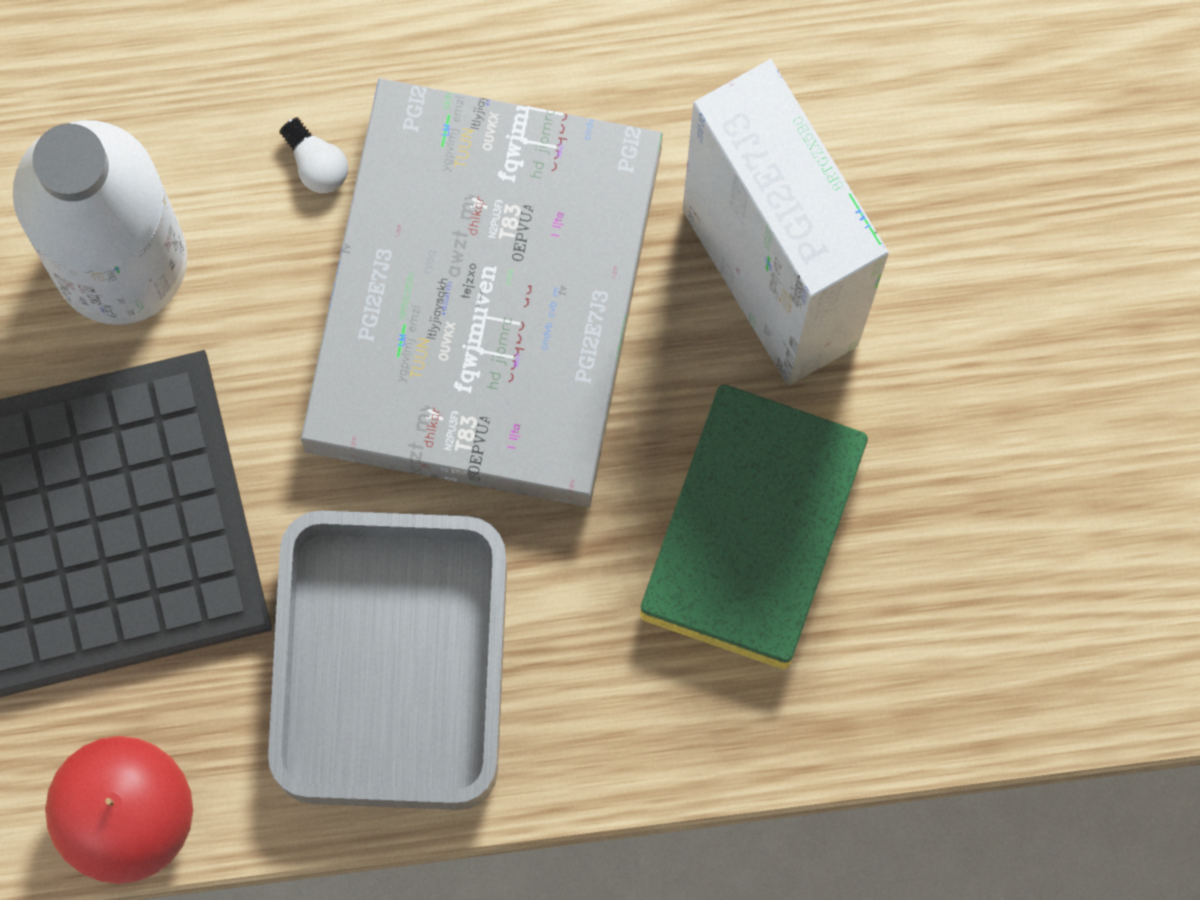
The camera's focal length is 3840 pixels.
**Along its longest axis, how long is the sponge at (753, 526) in centimeters? Digits only.**
11

**Give me the width of the box at (483, 292), please. Report lengths in centimeters. Digits only.**
13

**Teleop here, how wide is the sponge at (753, 526) so I can set the jaws in centimeters? Digits only.**
7

